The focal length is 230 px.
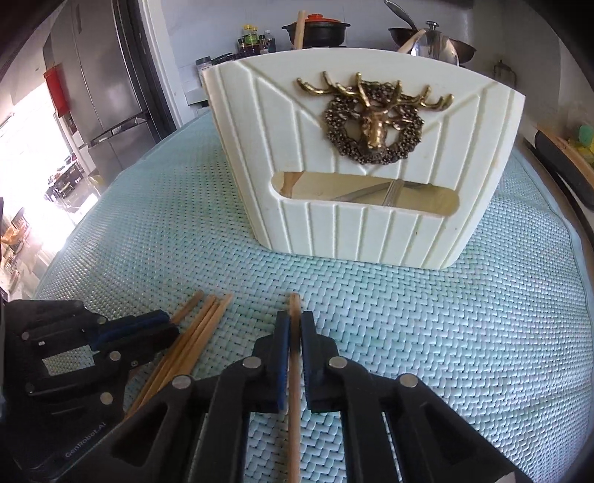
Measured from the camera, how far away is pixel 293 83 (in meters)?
0.06

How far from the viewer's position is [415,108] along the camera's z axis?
5.8 centimetres

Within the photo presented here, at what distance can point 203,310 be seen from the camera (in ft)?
0.46

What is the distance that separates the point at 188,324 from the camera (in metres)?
0.14

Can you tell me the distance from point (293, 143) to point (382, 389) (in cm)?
10.0

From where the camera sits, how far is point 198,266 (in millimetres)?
166

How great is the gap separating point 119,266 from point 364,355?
0.23 meters

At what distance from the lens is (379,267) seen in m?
0.14

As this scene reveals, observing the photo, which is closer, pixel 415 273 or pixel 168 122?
pixel 415 273

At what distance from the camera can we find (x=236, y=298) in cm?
14.4

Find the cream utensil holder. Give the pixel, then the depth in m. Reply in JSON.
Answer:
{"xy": [353, 167], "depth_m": 0.087}

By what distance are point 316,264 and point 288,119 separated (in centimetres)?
9.6

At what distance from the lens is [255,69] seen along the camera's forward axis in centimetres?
6.0

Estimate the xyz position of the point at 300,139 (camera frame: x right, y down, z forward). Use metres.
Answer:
(0.003, -0.047, 0.083)

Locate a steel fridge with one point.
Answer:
(97, 93)

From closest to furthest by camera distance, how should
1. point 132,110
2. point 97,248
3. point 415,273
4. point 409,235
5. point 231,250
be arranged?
point 409,235 → point 415,273 → point 231,250 → point 97,248 → point 132,110

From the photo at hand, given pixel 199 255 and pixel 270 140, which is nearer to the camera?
pixel 270 140

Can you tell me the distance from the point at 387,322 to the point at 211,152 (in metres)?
0.31

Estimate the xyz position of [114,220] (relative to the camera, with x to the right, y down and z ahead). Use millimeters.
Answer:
(-241, -50, 235)

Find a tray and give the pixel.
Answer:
[564,152]
